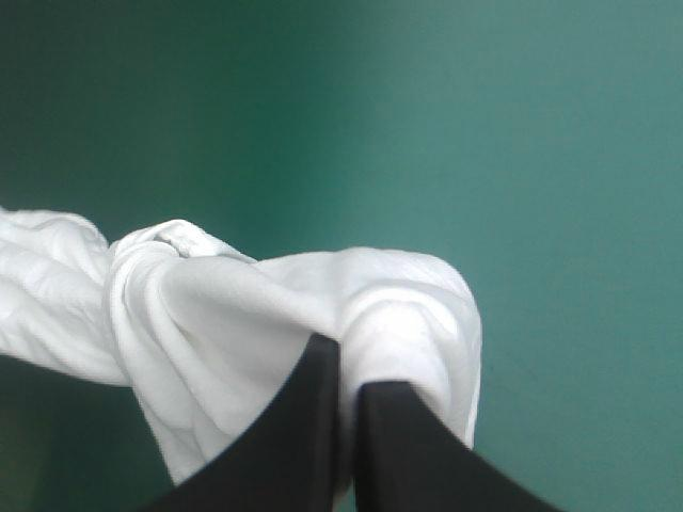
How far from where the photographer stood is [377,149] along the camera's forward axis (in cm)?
46.5

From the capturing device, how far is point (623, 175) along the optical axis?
0.432 m

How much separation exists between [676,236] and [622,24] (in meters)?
0.197

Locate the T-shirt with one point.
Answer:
(266, 310)

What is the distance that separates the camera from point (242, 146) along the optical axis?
48.1 cm

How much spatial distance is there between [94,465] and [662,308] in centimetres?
44.4

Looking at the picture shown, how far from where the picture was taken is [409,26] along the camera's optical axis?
1.638ft

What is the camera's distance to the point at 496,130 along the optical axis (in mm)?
457

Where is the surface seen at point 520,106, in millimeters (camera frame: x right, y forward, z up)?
(156, 461, 109)

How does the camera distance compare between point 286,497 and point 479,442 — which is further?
point 479,442

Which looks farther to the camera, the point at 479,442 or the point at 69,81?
the point at 69,81

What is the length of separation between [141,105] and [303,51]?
16.3cm

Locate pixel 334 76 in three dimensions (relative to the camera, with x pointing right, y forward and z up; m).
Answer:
(-0.005, 0.493, 0.145)

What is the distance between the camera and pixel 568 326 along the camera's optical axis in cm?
40.2

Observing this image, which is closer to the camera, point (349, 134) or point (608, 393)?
point (608, 393)

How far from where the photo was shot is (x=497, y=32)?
48.6cm

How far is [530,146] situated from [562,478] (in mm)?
256

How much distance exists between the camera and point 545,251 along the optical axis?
1.381ft
